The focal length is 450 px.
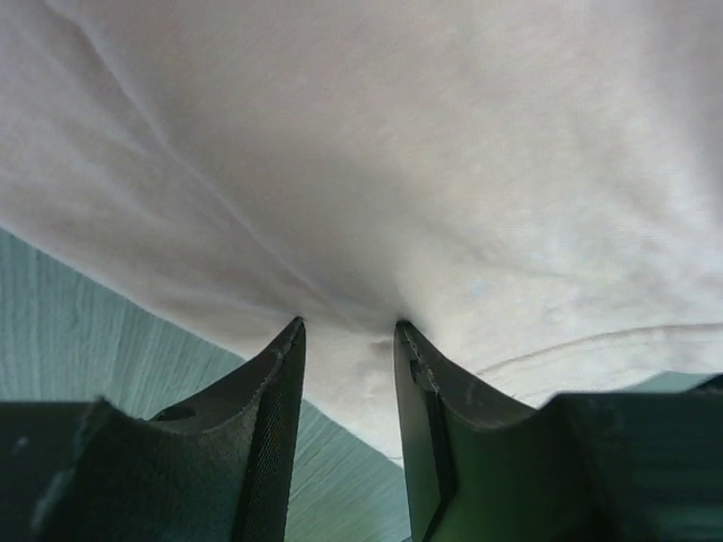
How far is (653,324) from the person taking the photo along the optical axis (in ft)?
0.53

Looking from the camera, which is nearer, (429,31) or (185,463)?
(185,463)

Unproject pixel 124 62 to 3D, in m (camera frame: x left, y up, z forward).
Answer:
(0.052, 0.046, 0.095)

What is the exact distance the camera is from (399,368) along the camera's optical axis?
12.5 cm

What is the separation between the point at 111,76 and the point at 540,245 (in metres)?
0.12

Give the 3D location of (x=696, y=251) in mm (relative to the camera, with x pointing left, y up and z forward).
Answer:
(-103, 7, 135)

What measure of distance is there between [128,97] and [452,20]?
0.07 m

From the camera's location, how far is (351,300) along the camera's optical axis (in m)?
0.15

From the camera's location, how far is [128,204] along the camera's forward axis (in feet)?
0.40

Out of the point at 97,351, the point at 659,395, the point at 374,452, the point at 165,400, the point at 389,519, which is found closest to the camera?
the point at 659,395

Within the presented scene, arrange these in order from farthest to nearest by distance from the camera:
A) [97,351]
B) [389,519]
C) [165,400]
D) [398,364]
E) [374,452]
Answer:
[389,519] → [374,452] → [165,400] → [97,351] → [398,364]

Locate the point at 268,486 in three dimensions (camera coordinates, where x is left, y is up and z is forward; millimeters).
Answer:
(17, -39, 80)

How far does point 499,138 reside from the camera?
114 mm

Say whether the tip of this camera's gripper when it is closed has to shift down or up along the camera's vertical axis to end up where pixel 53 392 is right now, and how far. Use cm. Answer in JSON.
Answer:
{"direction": "down", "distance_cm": 3.0}

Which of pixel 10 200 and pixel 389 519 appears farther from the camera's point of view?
pixel 389 519

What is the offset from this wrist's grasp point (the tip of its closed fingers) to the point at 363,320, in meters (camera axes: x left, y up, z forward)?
(-0.004, 0.002, 0.006)

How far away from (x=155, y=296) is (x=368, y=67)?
96 millimetres

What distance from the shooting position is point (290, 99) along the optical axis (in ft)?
0.34

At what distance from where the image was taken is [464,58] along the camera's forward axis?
3.92 inches

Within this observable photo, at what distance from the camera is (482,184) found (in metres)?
0.12

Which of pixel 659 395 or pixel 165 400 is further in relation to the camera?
pixel 165 400

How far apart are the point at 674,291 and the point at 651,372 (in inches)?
1.78

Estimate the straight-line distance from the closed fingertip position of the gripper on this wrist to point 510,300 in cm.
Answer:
5.4

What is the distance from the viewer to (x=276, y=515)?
0.292 feet

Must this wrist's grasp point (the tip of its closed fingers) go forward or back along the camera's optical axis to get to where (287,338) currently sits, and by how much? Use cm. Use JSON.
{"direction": "back", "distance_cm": 2.4}

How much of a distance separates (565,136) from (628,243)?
1.75 inches

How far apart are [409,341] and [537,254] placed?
50 mm
